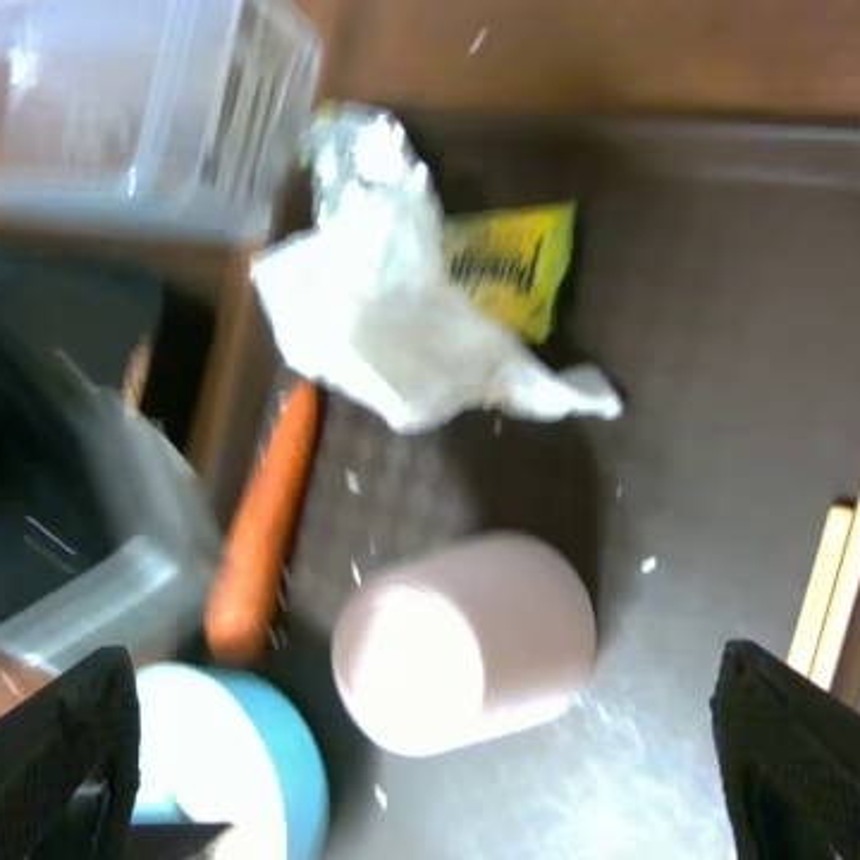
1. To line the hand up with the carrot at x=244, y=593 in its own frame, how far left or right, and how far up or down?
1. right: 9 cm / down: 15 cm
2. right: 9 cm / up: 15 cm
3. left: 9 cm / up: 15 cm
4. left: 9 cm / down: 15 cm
4
